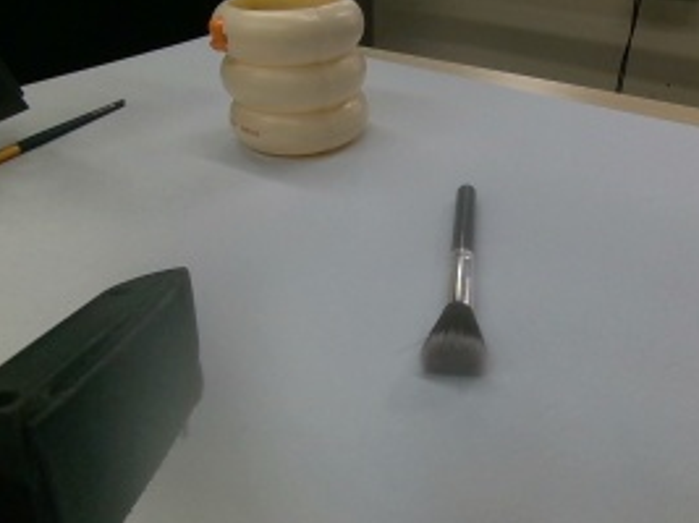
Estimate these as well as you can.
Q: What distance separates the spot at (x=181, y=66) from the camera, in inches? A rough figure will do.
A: The spot at (x=181, y=66) sits about 25 in away.
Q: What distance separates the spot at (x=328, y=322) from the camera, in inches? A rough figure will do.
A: The spot at (x=328, y=322) sits about 10 in away.
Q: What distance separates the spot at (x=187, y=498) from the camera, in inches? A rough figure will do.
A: The spot at (x=187, y=498) sits about 8 in away.
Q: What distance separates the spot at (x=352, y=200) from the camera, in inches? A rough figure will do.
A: The spot at (x=352, y=200) sits about 14 in away.
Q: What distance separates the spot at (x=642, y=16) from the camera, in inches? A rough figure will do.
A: The spot at (x=642, y=16) sits about 51 in away.
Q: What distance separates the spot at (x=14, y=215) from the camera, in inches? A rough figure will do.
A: The spot at (x=14, y=215) sits about 15 in away.
